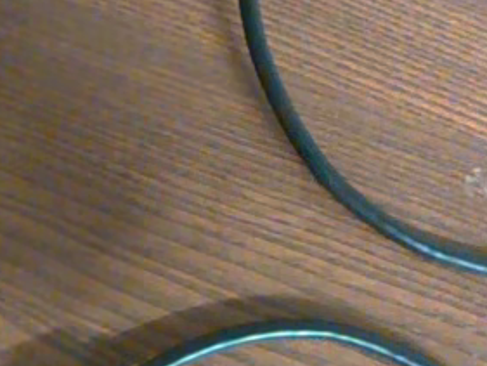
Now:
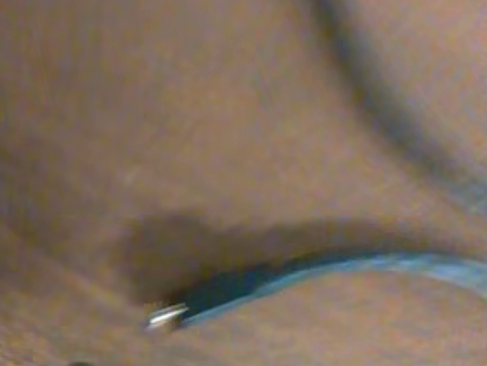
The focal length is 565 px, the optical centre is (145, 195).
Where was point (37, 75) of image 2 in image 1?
[15, 175]
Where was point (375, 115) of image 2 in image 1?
[327, 181]
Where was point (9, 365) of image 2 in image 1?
out of view
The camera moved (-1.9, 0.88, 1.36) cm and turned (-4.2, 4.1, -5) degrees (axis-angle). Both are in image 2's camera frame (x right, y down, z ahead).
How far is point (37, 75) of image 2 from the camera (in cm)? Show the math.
Same point in image 1: (15, 175)
Lens distortion: small
Without the rotation = (15, 175) rotated by (4.2, -4.1, 5) degrees = (-25, 119)
Shift in x = -25 - 37 = -62 px
Pixels from centre = -25 - 145 = -170 px
Depth = (focal length × move right - pixels from centre × move ahead) / shift = (565 × (-1.9) - (-170) × 1.36) / (-62) = (-1073.5 - (-231.2)) / (-62) = -842.3 / (-62) = 13.6 cm
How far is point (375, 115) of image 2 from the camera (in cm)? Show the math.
Same point in image 1: (327, 181)
Lens distortion: small
Without the rotation = (327, 181) rotated by (4.2, -4.1, 5) degrees = (286, 154)
Shift in x = 286 - 375 = -89 px
Pixels from centre = 286 - 145 = 141 px
Depth = (focal length × move right - pixels from centre × move ahead) / shift = (565 × (-1.9) - 141 × 1.36) / (-89) = (-1073.5 - 191.76) / (-89) = -1265.26 / (-89) = 14.2 cm
